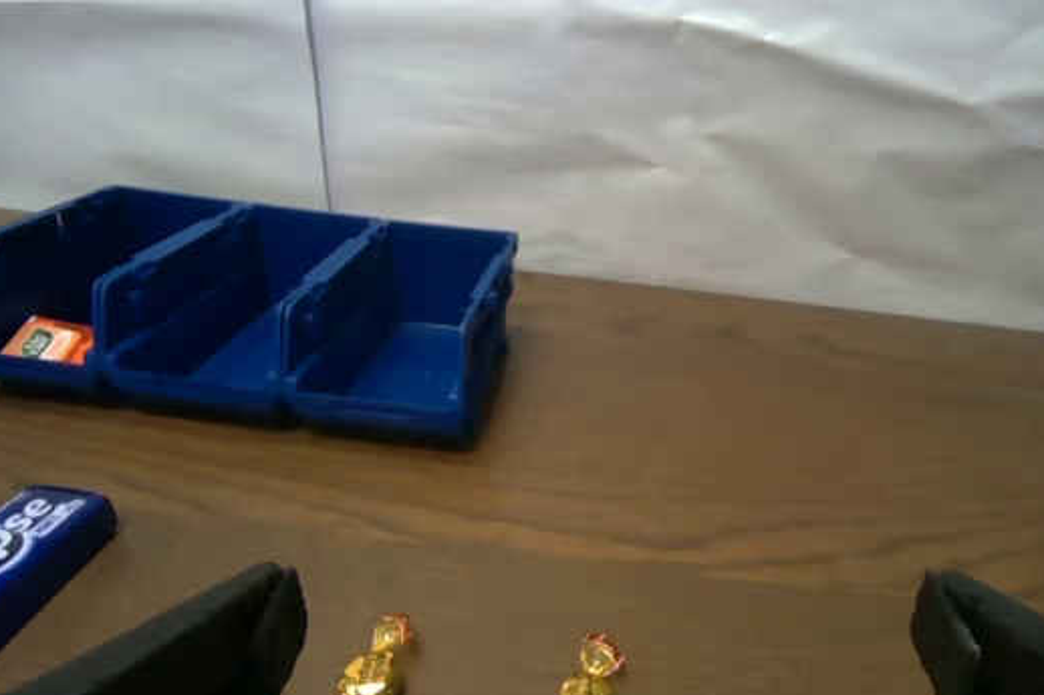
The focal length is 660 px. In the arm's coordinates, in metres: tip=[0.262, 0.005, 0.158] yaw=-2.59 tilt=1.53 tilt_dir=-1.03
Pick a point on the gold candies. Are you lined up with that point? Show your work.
Gold candies: pixel (373, 675)
Spot straight below the gripper: below the image
Gap right in the image ≈ -0.078 m
Gap up in the image ≈ 0.083 m
Image right, in the arm's axes = (cos(yaw), sin(yaw)) = (cos(-2.59), sin(-2.59)) = (-0.852, -0.524)
Image up, in the arm's axes = (-sin(yaw), cos(yaw)) = (0.524, -0.852)
Move = gap right × image right + gap up × image up = -0.078 × (-0.852, -0.524) + 0.083 × (0.524, -0.852) = (0.110, -0.030) m
New position = tip + move = (0.262, 0.005) + (0.110, -0.030) = (0.372, -0.025) m
Length of the move = √(0.110² + (-0.030)²) = 0.114 m
Lined up (within 0.02 m)? 0.114 ≥ 0.02, so no
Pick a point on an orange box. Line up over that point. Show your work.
Orange box: pixel (49, 341)
Spot straight below the gripper: below the image
Gap right in the image ≈ -0.327 m
Gap up in the image ≈ 0.266 m
Image right, in the arm's axes = (cos(yaw), sin(yaw)) = (cos(-2.59), sin(-2.59)) = (-0.852, -0.524)
Image up, in the arm's axes = (-sin(yaw), cos(yaw)) = (0.524, -0.852)
Move = gap right × image right + gap up × image up = -0.327 × (-0.852, -0.524) + 0.266 × (0.524, -0.852) = (0.418, -0.055) m
New position = tip + move = (0.262, 0.005) + (0.418, -0.055) = (0.680, -0.050) m
Length of the move = √(0.418² + (-0.055)²) = 0.422 m
Lined up before the move (within 0.02 m)? 0.422 ≥ 0.02, so no
